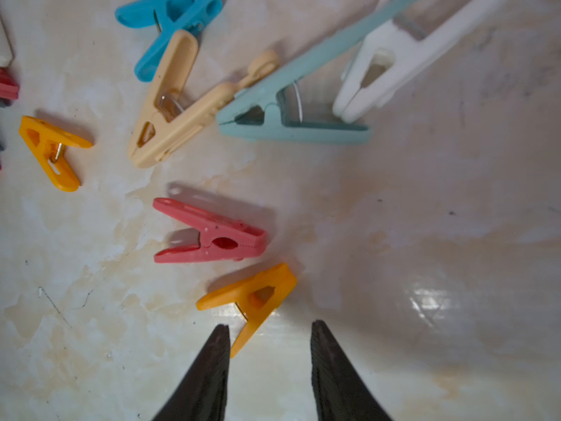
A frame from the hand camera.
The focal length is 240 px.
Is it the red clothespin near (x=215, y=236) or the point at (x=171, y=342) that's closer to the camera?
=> red clothespin near (x=215, y=236)
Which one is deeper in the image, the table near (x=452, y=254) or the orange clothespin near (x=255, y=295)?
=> orange clothespin
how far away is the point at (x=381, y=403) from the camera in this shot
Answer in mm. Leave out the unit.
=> 110
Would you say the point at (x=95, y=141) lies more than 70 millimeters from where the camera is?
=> Yep
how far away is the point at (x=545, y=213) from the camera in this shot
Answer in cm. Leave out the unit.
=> 8.7
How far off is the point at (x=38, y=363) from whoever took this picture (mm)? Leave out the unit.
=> 171
